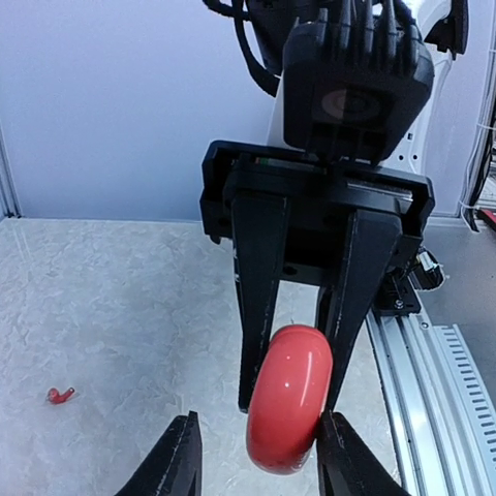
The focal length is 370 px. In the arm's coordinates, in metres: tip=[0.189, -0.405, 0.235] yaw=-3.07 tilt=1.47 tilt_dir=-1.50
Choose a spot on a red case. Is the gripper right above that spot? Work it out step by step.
Red case: pixel (287, 413)
Going straight down, the gripper lands at: (257, 429)
Error right in the picture ≈ 0.008 m
Error up in the picture ≈ -0.002 m
Picture right, in the arm's axes = (cos(yaw), sin(yaw)) = (cos(-3.07), sin(-3.07)) = (-0.997, -0.072)
Picture up, in the arm's axes = (-sin(yaw), cos(yaw)) = (0.072, -0.997)
Move = error right × picture right + error up × picture up = 0.008 × (-0.997, -0.072) + (-0.002) × (0.072, -0.997) = (-0.008, 0.001) m
Target = tip + move = (0.189, -0.405) + (-0.008, 0.001) = (0.181, -0.404) m
Length of the move = √((-0.008)² + 0.001²) = 0.008 m
Lined up (within 0.02 m)? 0.008 < 0.02, so yes
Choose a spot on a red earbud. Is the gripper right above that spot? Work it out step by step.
Red earbud: pixel (60, 396)
Going straight down, the gripper lands at: (257, 429)
Error right in the picture ≈ -0.204 m
Error up in the picture ≈ 0.147 m
Picture right, in the arm's axes = (cos(yaw), sin(yaw)) = (cos(-3.07), sin(-3.07)) = (-0.997, -0.072)
Picture up, in the arm's axes = (-sin(yaw), cos(yaw)) = (0.072, -0.997)
Move = error right × picture right + error up × picture up = -0.204 × (-0.997, -0.072) + 0.147 × (0.072, -0.997) = (0.214, -0.132) m
Target = tip + move = (0.189, -0.405) + (0.214, -0.132) = (0.403, -0.537) m
Length of the move = √(0.214² + (-0.132)²) = 0.251 m
Lined up (within 0.02 m)? 0.251 ≥ 0.02, so no
